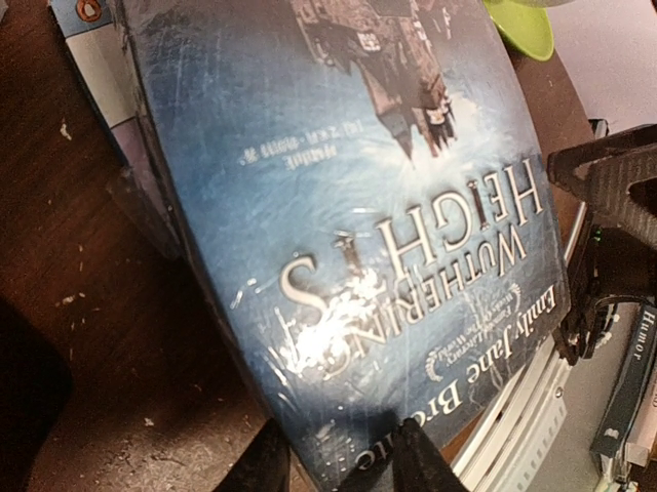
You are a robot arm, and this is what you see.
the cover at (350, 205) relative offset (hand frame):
0.002 m right, 0.063 m up and 0.021 m forward
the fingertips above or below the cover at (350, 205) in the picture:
below
